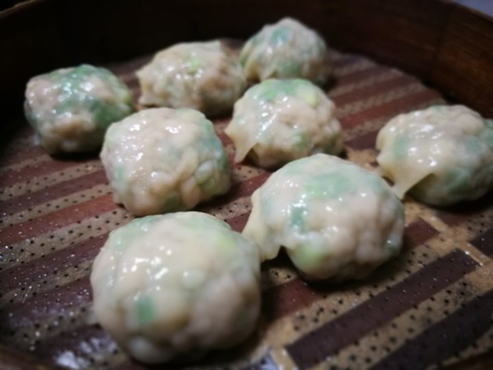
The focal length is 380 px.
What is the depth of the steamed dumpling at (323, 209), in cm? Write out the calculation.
Endpoints: (243, 229), (404, 229)
Real size ≈ 5.2 cm
Apparent size = 404 - 243 = 161 px
Depth = focal length * real size / apparent size = 380 * 5.2 / 161 = 12.3 cm
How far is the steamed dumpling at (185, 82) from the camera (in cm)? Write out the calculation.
Endpoints: (138, 77), (244, 77)
Real size ≈ 5.5 cm
Apparent size = 244 - 138 = 106 px
Depth = focal length * real size / apparent size = 380 * 5.5 / 106 = 19.7 cm
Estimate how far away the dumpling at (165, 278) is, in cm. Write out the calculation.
Endpoints: (91, 286), (260, 286)
Real size ≈ 4.7 cm
Apparent size = 260 - 91 = 169 px
Depth = focal length * real size / apparent size = 380 * 4.7 / 169 = 10.6 cm
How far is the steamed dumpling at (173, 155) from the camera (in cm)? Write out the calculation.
Endpoints: (101, 161), (228, 161)
Real size ≈ 4.8 cm
Apparent size = 228 - 101 = 127 px
Depth = focal length * real size / apparent size = 380 * 4.8 / 127 = 14.4 cm
